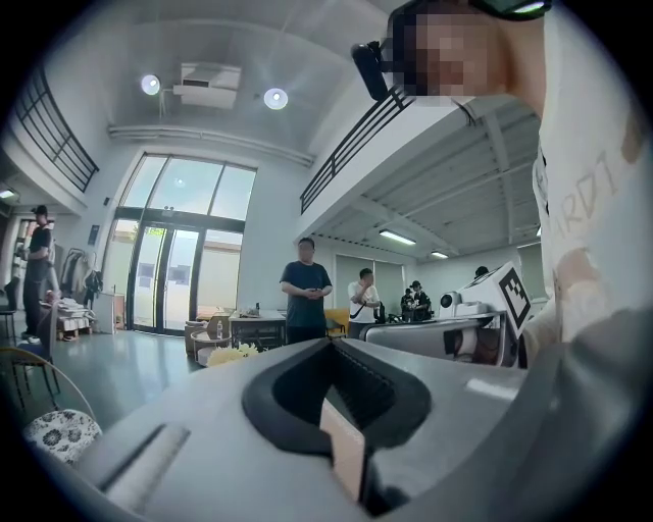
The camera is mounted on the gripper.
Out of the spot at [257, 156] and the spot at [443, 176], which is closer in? the spot at [443, 176]
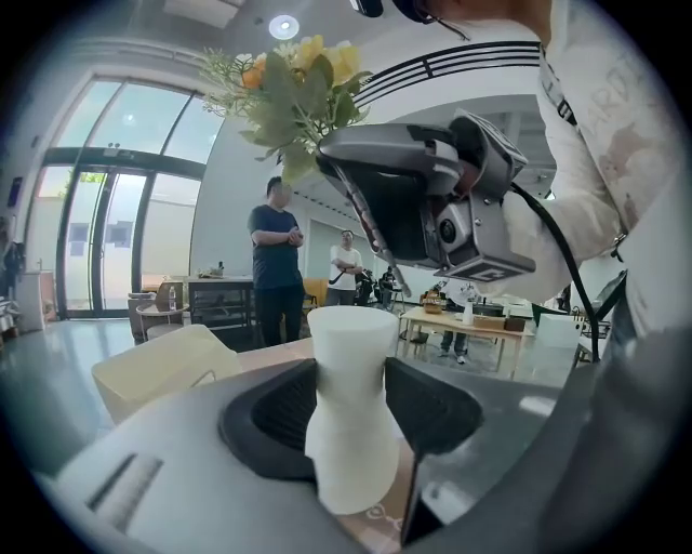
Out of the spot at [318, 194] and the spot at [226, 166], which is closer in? the spot at [226, 166]
